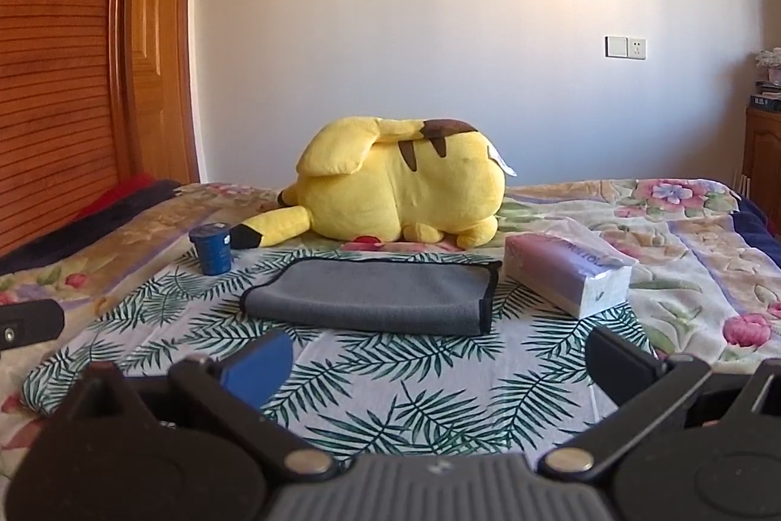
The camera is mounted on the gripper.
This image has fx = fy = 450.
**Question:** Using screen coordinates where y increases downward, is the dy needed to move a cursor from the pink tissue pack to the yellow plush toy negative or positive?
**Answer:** Negative.

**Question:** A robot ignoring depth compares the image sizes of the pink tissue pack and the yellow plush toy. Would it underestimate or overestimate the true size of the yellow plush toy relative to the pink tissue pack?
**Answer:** Underestimate.

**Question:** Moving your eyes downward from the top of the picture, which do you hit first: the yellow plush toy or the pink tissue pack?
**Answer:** The yellow plush toy.

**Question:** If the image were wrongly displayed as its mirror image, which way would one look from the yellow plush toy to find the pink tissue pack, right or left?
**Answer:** Left.

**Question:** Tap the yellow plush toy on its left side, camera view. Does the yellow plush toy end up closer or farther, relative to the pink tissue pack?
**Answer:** Closer.

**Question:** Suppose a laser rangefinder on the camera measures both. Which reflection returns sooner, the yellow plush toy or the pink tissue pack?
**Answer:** The pink tissue pack.

